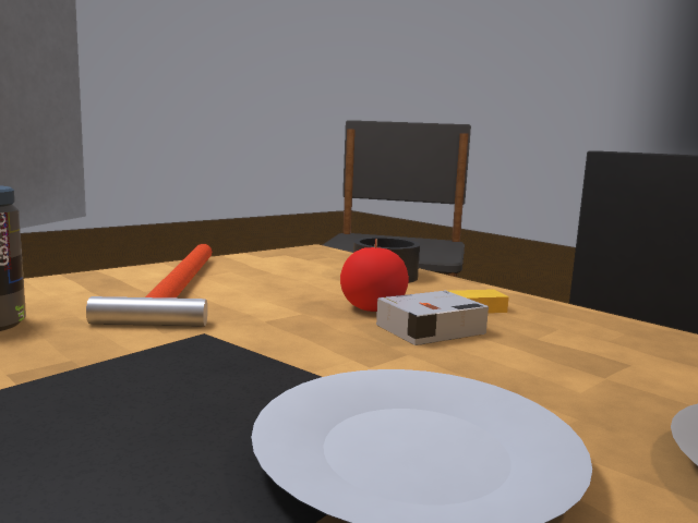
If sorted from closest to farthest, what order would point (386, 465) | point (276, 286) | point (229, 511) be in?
point (229, 511)
point (386, 465)
point (276, 286)

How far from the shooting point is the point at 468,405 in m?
0.414

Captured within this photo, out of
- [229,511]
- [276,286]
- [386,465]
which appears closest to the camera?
[229,511]

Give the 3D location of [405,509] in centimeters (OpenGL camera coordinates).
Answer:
(2.7, -12.1, -29.3)

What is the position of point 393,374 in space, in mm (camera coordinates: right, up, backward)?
(33, -85, -448)

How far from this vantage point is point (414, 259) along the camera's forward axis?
806 mm

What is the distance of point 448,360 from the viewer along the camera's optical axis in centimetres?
52.6

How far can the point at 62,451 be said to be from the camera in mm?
351

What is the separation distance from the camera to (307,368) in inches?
19.41

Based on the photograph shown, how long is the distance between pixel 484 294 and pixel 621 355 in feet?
0.554

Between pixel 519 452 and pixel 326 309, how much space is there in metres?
0.336

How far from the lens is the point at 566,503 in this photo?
0.960 ft

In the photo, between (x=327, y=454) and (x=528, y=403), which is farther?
(x=528, y=403)

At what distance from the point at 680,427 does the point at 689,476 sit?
1.40 inches

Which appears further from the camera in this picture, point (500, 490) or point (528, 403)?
point (528, 403)

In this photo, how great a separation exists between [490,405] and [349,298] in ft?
0.871

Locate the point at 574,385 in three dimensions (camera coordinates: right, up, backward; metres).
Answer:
(0.181, -0.100, -0.482)

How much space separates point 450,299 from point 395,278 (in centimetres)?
6.2

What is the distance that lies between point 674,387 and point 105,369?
45.7 centimetres

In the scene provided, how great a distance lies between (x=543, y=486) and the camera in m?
0.314

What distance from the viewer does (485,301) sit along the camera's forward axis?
2.208ft

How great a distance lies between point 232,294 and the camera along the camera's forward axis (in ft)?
2.331

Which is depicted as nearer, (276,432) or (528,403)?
(276,432)
